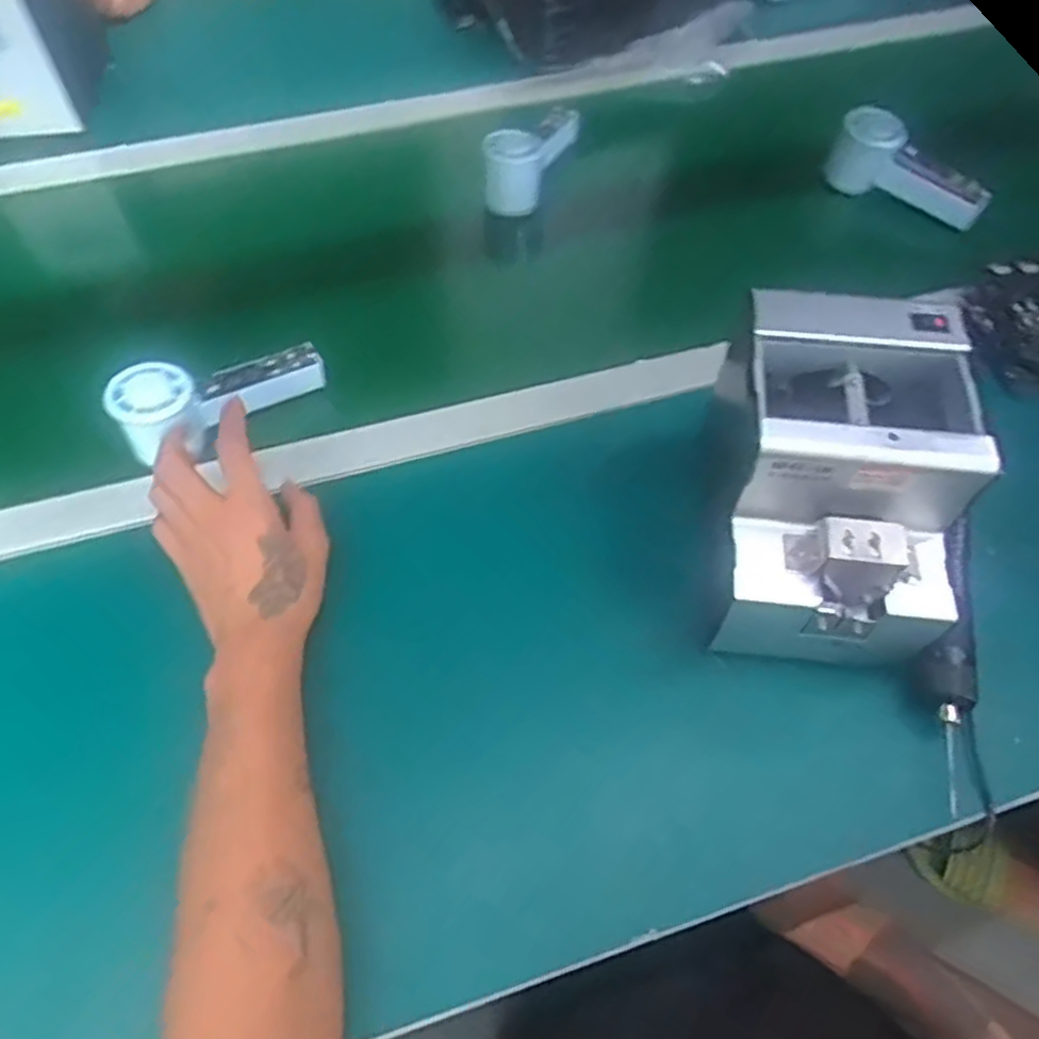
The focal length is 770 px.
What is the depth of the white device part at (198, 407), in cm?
57.5
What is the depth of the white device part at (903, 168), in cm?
69.6
